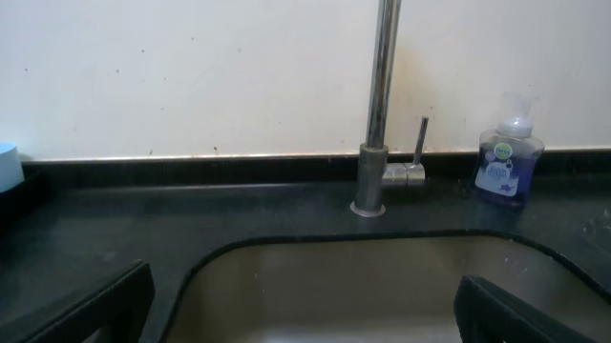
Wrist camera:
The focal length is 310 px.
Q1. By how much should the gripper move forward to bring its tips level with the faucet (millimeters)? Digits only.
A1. 299

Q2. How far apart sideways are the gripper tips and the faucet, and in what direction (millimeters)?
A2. right by 96

